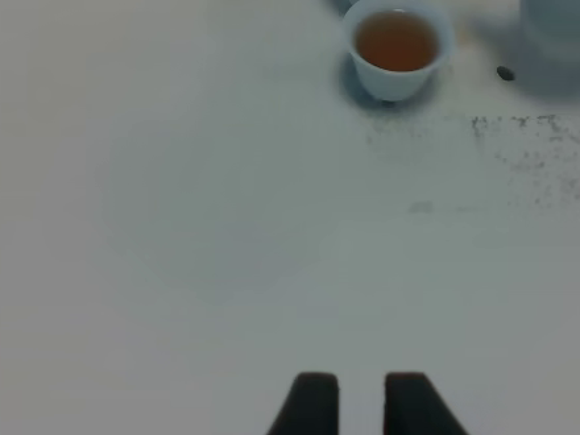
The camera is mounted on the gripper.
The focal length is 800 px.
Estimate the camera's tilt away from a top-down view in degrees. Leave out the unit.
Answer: 32
